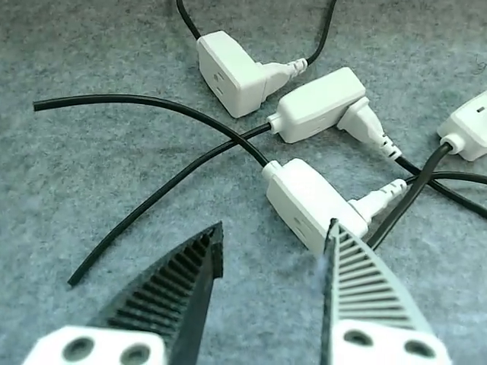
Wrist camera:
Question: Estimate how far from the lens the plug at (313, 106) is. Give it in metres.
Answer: roughly 0.184 metres

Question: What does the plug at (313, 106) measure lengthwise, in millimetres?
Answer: roughly 55 millimetres

